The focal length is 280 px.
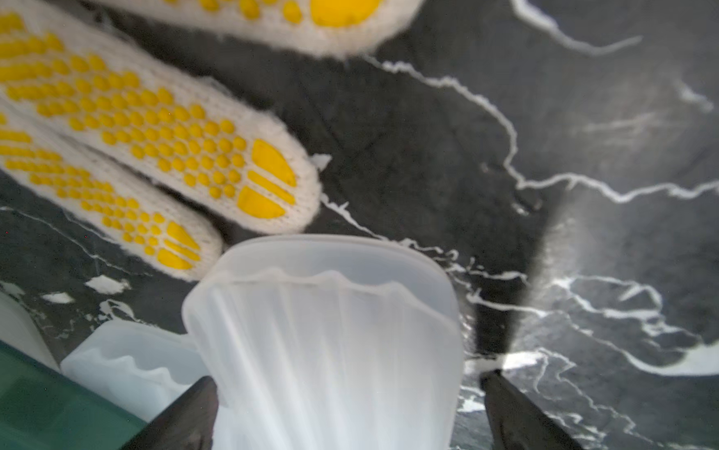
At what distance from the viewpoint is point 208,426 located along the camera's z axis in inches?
3.22

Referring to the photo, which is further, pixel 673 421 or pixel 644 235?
pixel 673 421

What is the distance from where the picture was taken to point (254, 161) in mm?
63

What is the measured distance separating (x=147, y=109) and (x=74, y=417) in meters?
0.12

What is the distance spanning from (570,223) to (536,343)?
0.127 feet

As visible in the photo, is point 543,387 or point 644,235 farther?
point 543,387

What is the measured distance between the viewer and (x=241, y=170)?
6.5 centimetres

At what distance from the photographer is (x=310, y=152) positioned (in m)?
0.07

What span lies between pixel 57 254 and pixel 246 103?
10.4cm

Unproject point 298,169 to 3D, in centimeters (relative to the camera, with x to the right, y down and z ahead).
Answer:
(-1.4, -1.2, 6.2)

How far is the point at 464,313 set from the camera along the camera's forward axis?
0.271 ft

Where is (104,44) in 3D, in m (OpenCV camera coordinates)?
(-0.051, -0.034, 0.055)

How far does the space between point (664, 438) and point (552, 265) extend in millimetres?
83

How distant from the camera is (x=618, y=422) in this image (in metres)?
0.09

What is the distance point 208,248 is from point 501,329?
0.297 feet

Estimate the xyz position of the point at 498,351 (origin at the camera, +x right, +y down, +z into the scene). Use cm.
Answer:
(4.4, 3.7, 8.8)

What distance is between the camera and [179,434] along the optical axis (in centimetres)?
6.8

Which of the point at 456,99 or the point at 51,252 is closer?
the point at 456,99

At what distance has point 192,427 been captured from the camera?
74mm

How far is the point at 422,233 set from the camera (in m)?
0.07

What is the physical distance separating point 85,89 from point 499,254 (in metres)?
0.10
